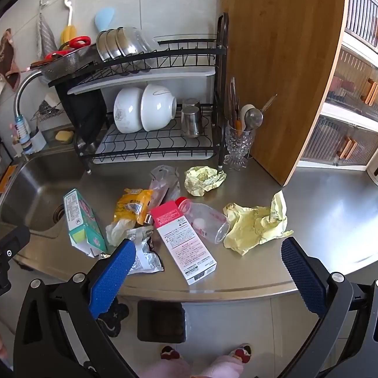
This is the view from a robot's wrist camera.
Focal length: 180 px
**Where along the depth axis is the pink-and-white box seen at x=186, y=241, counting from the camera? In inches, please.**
11.8 inches

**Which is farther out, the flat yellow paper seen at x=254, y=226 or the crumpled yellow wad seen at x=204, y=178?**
the crumpled yellow wad

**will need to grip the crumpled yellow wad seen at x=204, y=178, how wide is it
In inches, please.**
2.4 inches

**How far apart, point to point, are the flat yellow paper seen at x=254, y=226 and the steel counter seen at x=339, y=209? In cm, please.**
29.8 centimetres

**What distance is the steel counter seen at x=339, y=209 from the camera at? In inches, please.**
16.3 inches

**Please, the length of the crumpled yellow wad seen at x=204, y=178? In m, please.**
0.090 metres

